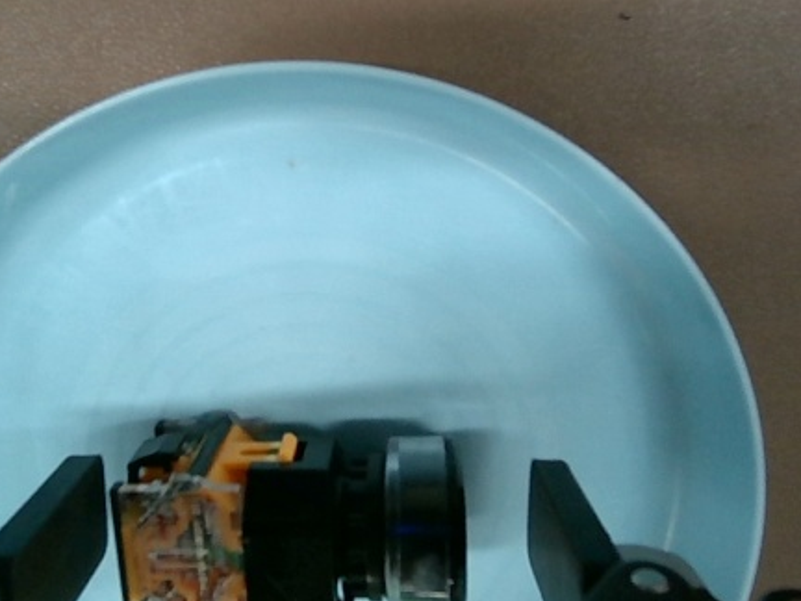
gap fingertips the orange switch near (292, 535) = 1.2 in
